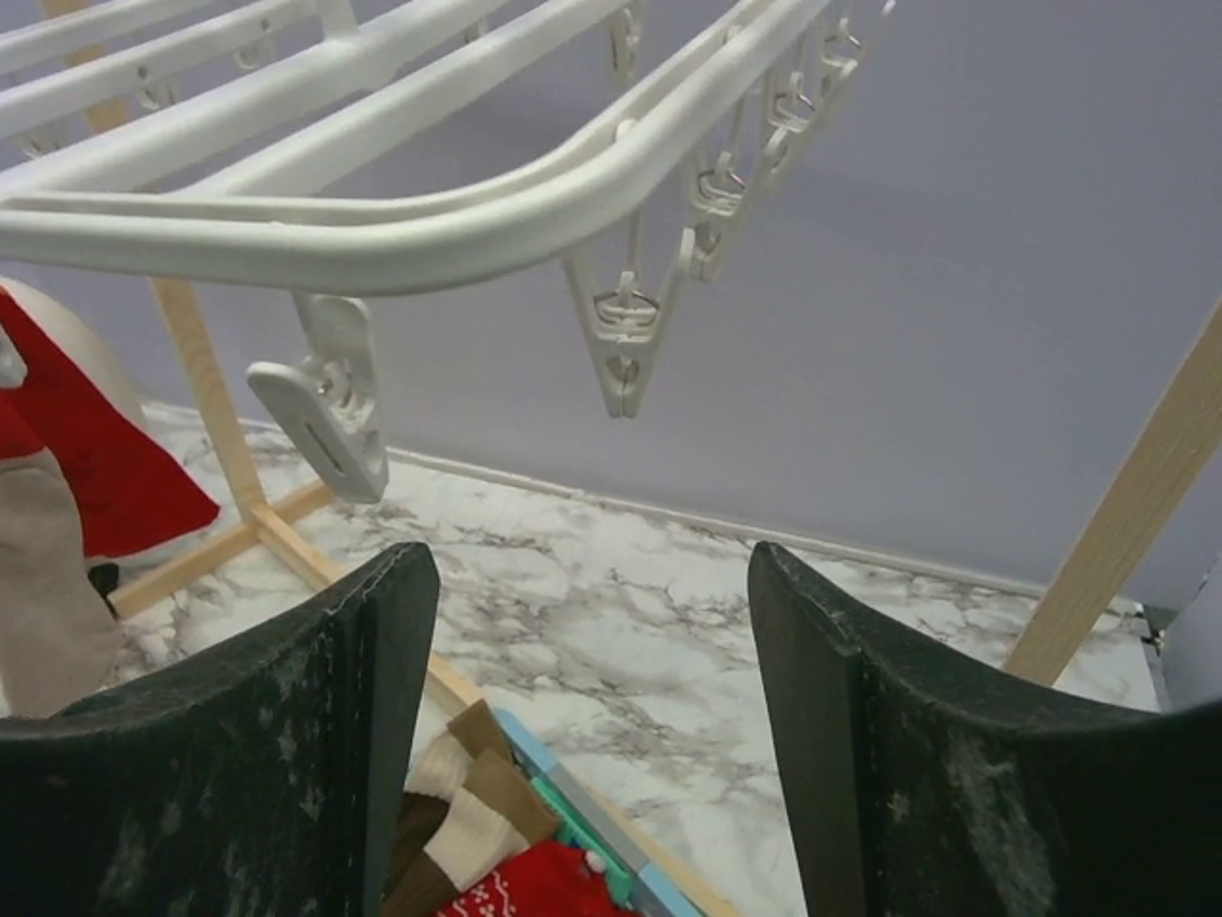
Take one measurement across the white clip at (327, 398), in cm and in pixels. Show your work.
Physical span ≈ 2.5 cm
Edges: (266, 406), (376, 393)
Span in pixels = √((376 − 266)² + (406 − 393)²) = 111 px
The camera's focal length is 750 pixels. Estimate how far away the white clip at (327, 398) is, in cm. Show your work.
Depth = focal length × physical span / span in pixels = 750 × 2.5 / 111 = 16.9 cm
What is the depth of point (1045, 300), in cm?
53.4
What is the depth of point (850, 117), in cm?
49.2
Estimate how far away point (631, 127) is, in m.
0.150
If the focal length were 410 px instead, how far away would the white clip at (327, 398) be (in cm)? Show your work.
Depth = focal length × physical span / span in pixels = 410 × 2.5 / 111 = 9.2 cm
